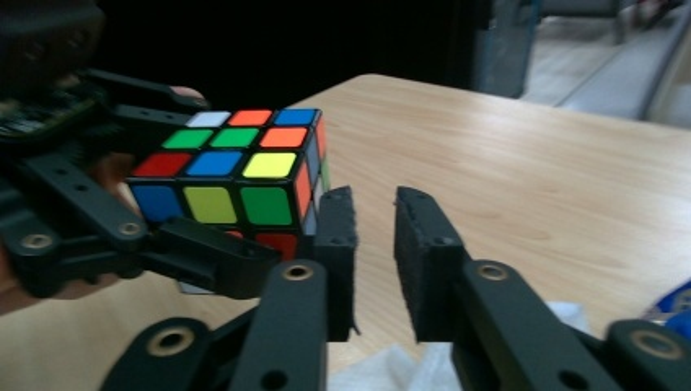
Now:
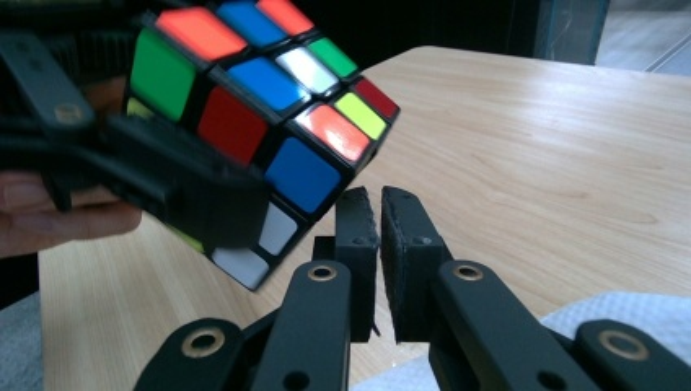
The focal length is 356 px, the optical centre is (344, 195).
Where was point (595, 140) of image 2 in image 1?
[509, 167]
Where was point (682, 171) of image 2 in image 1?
[570, 195]
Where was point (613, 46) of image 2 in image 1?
[542, 71]
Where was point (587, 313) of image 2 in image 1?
hidden
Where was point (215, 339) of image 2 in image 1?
on the gripper
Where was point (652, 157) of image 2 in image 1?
[551, 182]
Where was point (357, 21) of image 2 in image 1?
[310, 42]
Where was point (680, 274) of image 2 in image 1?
[562, 281]
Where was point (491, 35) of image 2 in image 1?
[434, 59]
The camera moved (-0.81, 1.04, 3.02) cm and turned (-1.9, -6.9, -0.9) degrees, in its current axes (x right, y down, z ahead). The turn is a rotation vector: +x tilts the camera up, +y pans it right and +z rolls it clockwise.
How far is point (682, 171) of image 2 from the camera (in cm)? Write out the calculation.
In image 1: (570, 195)
Lens distortion: small
Without the rotation = (570, 195) rotated by (1.9, 6.9, 0.9) degrees = (636, 187)
Disparity in x = 636 - 682 = -46 px
Pixels from centre = 636 - 344 = 292 px
Depth = (focal length * move right - pixels from centre * move ahead) / disparity = (356 * (-0.81) - 292 * 3.02) / (-46) = (-288.36 - 881.84) / (-46) = -1170.2 / (-46) = 25.4 cm
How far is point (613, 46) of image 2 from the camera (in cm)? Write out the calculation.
In image 1: (542, 71)
Lens distortion: small
Without the rotation = (542, 71) rotated by (1.9, 6.9, 0.9) degrees = (608, 51)
Disparity in x = 608 - 613 = -5 px, too small to triangulate
Depth by eye ≈ 207.9 cm
